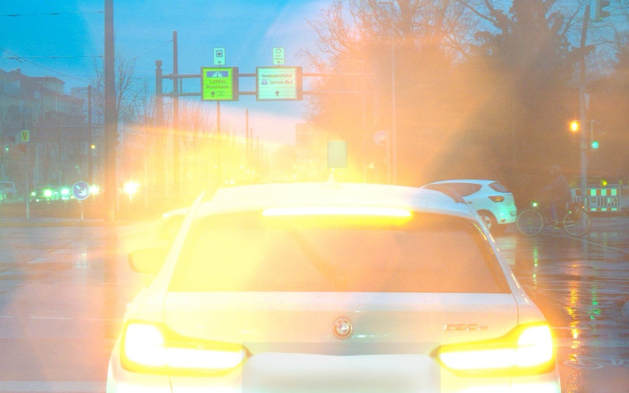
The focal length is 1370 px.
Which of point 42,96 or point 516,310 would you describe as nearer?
point 516,310

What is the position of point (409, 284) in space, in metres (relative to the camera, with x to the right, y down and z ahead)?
(0.34, 0.31, 4.89)

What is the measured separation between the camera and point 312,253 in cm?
490

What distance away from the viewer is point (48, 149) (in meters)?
48.8

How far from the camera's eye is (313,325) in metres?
4.87

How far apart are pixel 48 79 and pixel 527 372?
45.2 metres

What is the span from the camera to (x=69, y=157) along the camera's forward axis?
44.6 metres

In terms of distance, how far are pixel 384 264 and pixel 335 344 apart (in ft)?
1.12

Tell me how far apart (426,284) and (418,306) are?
0.08 meters

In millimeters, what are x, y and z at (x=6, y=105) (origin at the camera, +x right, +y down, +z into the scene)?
(-10917, -3218, 48391)

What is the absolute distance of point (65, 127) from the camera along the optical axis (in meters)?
48.8

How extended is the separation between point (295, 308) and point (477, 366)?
0.68 metres

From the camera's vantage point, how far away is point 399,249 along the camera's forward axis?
4908mm

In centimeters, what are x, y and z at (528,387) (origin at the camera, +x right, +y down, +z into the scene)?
(76, 68, 490)

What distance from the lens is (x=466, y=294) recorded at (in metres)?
4.88

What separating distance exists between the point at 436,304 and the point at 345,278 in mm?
339

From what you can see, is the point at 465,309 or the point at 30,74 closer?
the point at 465,309

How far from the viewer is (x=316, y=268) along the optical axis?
193 inches

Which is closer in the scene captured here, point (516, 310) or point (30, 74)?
point (516, 310)

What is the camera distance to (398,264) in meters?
4.87

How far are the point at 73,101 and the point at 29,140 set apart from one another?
16.0 feet
